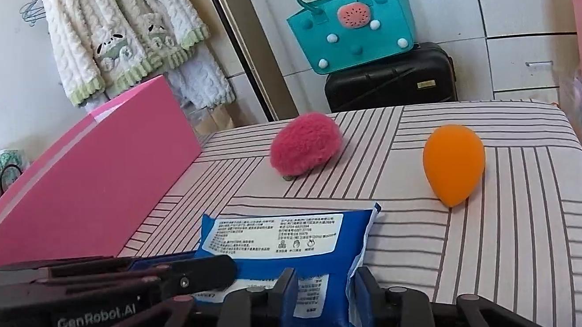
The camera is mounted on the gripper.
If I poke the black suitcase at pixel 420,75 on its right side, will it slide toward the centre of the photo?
yes
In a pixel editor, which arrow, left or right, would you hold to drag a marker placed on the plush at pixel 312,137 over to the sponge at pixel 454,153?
right
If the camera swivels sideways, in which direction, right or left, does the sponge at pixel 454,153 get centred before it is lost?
right
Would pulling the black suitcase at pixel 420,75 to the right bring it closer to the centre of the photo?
no
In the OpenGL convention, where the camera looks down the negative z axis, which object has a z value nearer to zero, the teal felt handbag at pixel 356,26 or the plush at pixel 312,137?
the plush
